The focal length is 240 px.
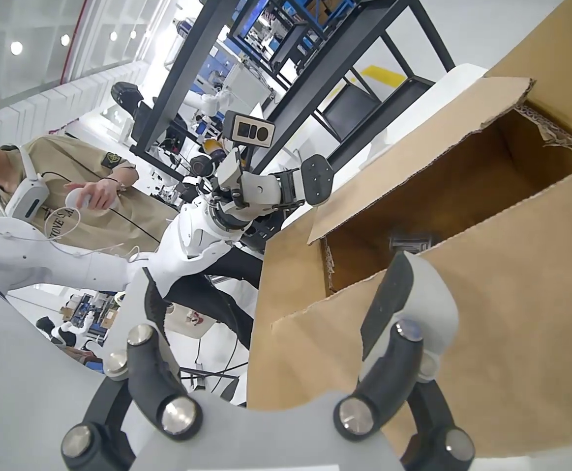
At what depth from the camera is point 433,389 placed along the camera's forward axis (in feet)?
0.24

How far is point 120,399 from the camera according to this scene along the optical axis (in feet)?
0.22

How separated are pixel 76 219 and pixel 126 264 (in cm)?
33.6

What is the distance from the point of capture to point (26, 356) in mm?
315

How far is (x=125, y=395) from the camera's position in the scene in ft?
0.23

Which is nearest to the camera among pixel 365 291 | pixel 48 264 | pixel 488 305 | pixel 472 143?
pixel 488 305

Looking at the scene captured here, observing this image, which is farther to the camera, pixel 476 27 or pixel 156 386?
pixel 476 27

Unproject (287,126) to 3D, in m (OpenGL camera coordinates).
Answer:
(0.002, 0.323, -0.723)

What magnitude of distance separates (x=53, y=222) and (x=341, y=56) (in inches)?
38.13

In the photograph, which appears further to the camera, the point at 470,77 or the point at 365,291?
the point at 470,77

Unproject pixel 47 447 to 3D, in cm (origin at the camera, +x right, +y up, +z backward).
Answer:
(-35.1, -31.1, -28.8)

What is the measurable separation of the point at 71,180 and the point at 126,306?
35.66 inches

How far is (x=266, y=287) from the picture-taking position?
364 millimetres

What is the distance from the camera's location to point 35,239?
1.364ft

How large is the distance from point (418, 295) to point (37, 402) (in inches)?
20.98

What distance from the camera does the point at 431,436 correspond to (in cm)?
6.4

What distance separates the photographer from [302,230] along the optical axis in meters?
0.37

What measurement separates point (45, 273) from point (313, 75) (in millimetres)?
931

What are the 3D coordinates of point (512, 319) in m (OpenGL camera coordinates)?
(0.131, -0.049, -0.130)

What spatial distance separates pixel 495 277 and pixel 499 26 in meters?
1.84

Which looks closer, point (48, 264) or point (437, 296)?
point (437, 296)

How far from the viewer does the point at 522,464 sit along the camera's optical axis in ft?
0.60

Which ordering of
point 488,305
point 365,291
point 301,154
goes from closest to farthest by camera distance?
point 488,305, point 365,291, point 301,154
